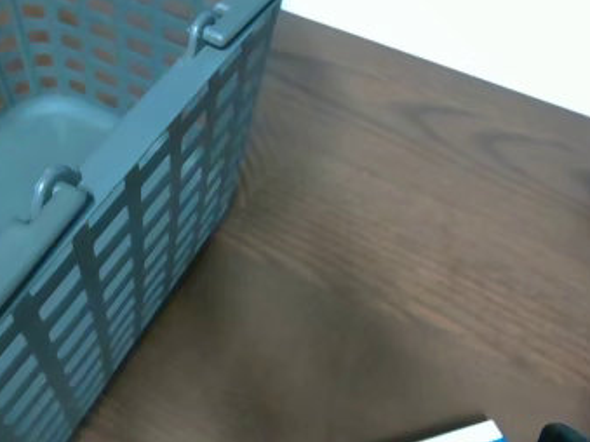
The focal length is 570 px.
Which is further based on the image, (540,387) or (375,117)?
(375,117)

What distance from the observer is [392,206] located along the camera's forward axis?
55.5 cm

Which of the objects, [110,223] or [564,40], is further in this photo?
[564,40]

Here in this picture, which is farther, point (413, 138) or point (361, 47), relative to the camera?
point (361, 47)

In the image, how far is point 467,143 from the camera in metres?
0.621

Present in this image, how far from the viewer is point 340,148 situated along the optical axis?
0.592 metres

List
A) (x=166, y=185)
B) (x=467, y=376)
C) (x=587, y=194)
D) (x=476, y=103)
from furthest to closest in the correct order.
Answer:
(x=476, y=103) → (x=587, y=194) → (x=467, y=376) → (x=166, y=185)

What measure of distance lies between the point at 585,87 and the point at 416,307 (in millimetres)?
347

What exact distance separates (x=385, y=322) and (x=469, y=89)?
0.328 m

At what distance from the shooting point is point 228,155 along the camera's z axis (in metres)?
0.380

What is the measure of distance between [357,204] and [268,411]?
0.221 metres

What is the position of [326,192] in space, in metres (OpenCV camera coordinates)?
(0.029, -0.027, 0.555)

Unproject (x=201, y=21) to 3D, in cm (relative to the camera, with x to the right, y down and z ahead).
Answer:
(-3.8, -7.9, 22.7)

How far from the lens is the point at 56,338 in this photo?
0.794 feet

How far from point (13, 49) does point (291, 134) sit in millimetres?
273

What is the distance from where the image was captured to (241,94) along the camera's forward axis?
0.336m

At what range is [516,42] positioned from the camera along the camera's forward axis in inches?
25.37

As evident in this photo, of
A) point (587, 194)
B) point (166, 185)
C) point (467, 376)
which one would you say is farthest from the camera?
point (587, 194)

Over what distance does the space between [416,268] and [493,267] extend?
0.074m

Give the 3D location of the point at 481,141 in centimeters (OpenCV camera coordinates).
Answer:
(19.8, -8.4, 62.4)

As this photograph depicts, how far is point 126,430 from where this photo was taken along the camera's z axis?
396 mm

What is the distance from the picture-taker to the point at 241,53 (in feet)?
0.987

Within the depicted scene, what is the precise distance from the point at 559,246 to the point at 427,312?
16.2 centimetres
